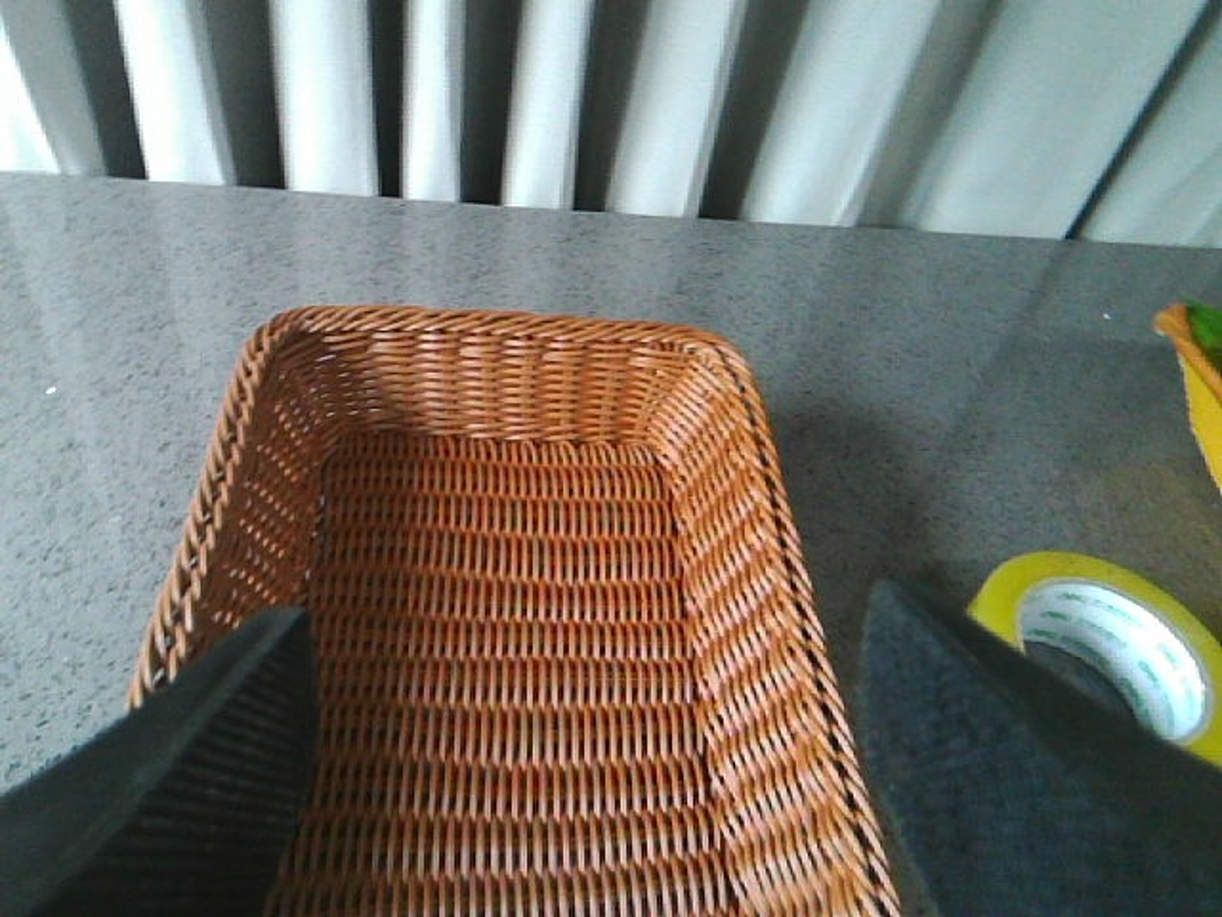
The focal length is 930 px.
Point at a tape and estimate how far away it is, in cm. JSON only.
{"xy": [1083, 606], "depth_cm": 42.9}
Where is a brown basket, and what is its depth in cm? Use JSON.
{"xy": [524, 520], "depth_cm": 44.8}
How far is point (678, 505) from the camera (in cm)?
46.2
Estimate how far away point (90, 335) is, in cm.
51.7
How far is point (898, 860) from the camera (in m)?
0.340
